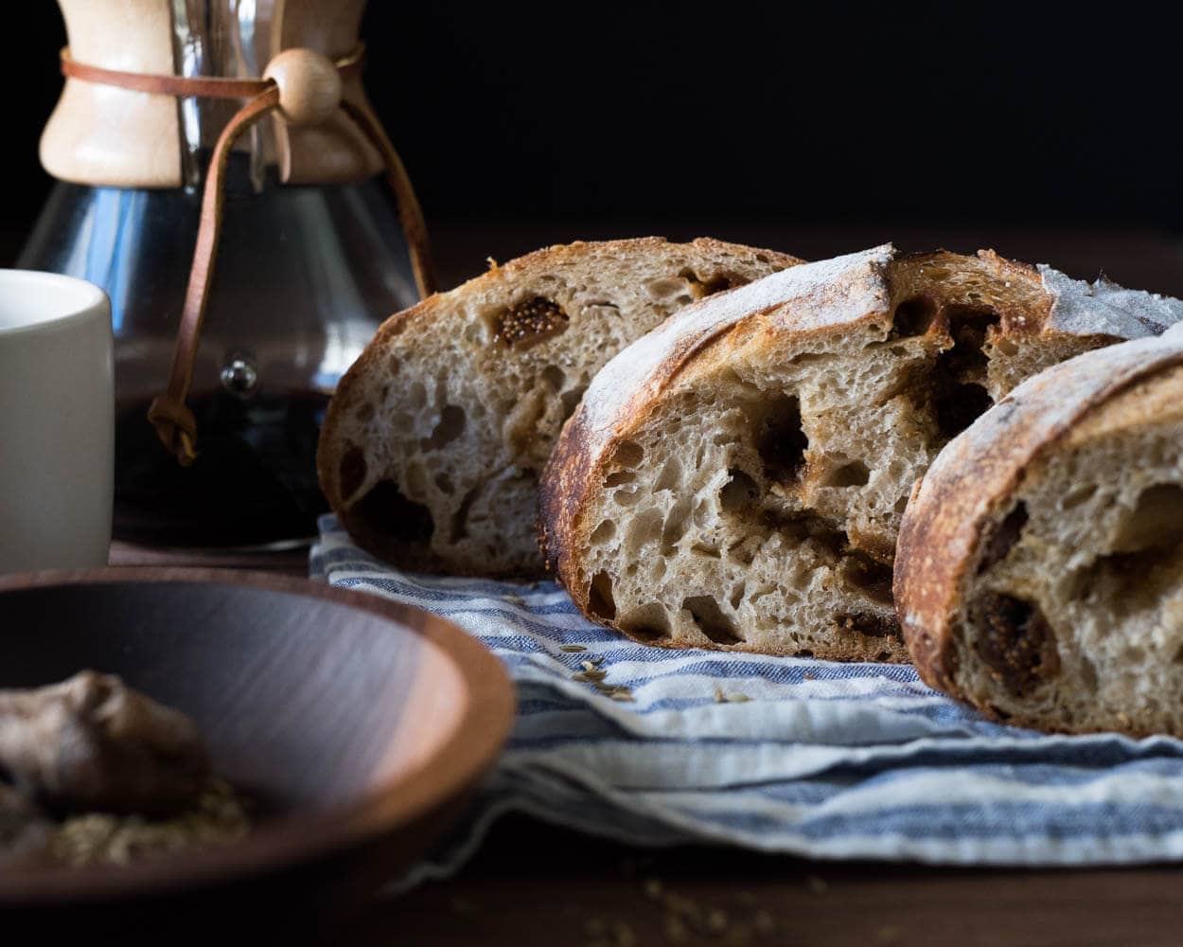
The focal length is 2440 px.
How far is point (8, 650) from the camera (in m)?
0.52
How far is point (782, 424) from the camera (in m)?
0.61
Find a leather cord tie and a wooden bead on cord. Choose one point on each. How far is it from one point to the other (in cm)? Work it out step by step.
Leather cord tie: at (296, 107), depth ≈ 63.9 cm
Wooden bead on cord: at (306, 85), depth ≈ 63.7 cm
Offset in the image plane ≈ 0.6 cm
Depth offset = 63.9 - 63.7 = 0.2 cm
Distance = √(offset in the image plane² + depth offset²) = √(0.6² + 0.2²) = 0.6 cm
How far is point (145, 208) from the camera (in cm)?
64.8
